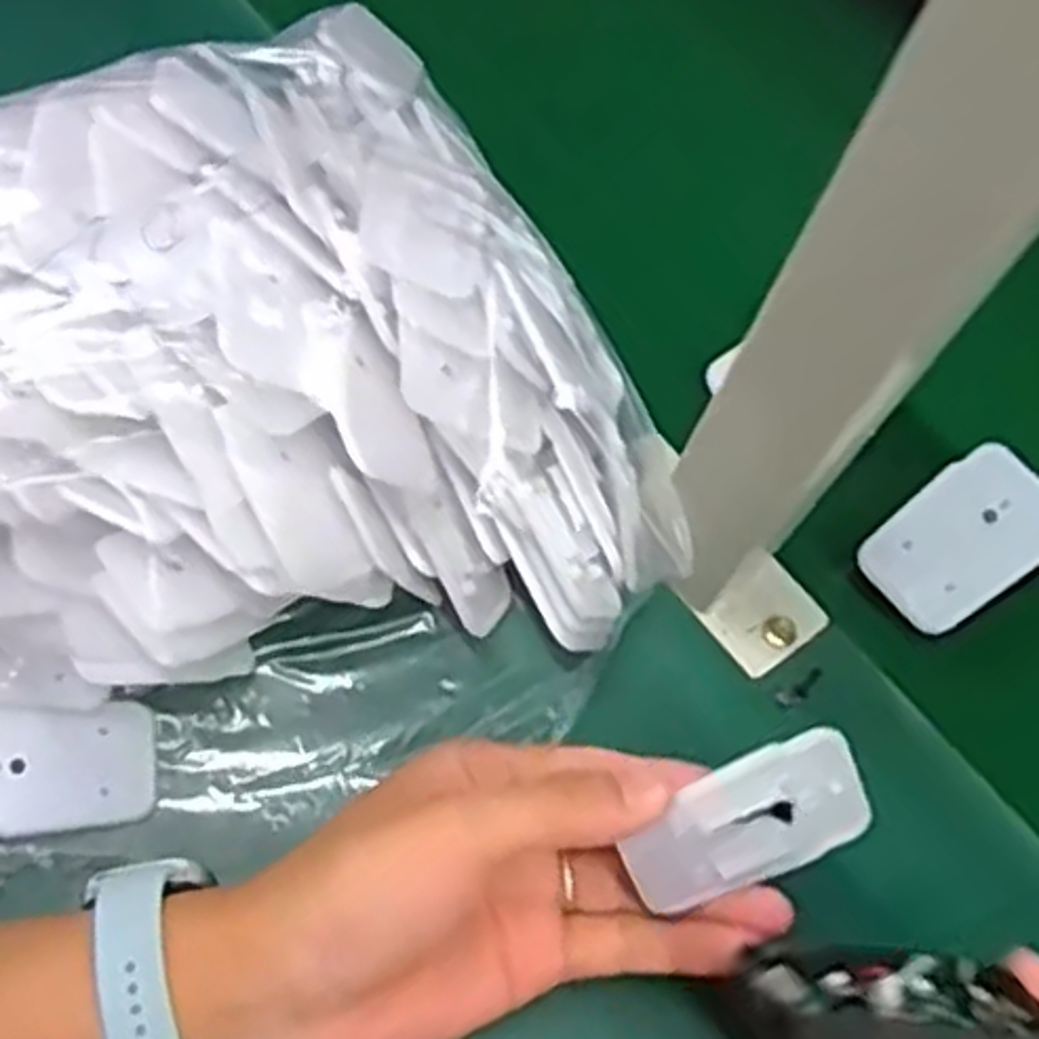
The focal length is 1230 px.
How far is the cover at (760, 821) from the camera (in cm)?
34.6
